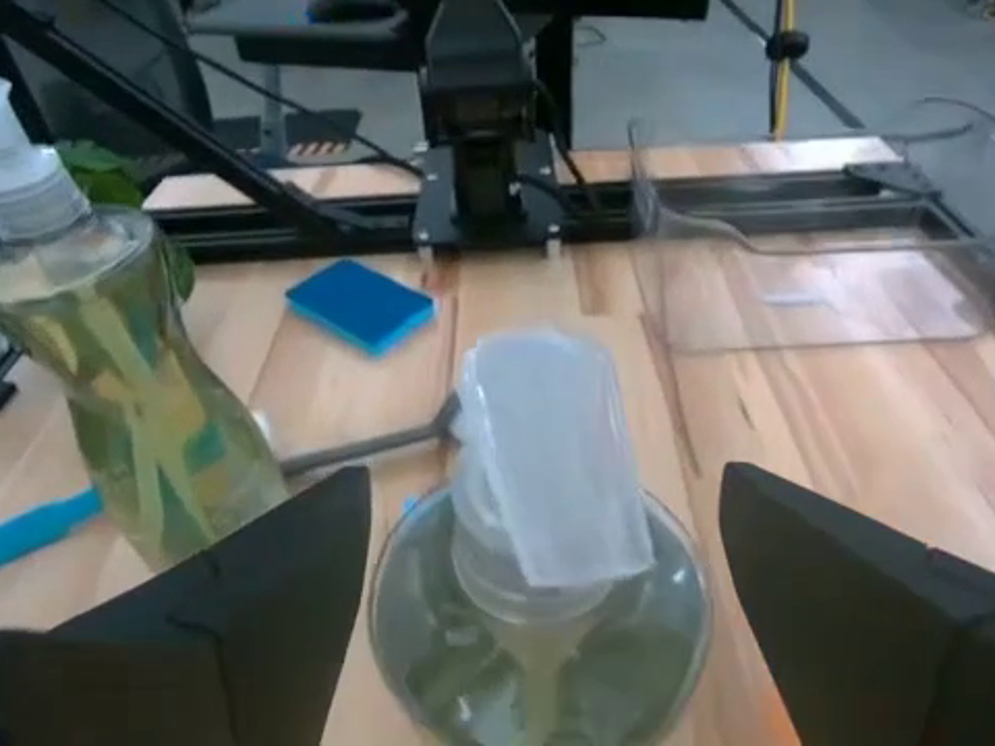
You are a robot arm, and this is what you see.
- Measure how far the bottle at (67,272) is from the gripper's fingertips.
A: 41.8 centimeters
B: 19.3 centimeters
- B: 19.3 centimeters
